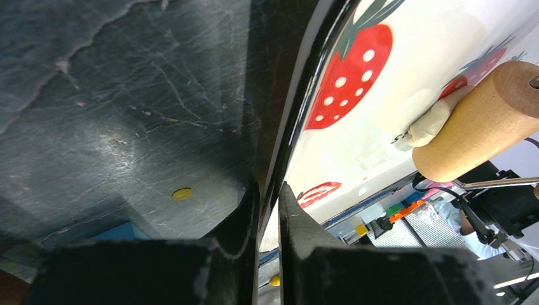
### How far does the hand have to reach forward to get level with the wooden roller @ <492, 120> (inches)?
About 1.3 inches along the axis.

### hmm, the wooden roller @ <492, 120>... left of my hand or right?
It's right for the wooden roller @ <492, 120>.

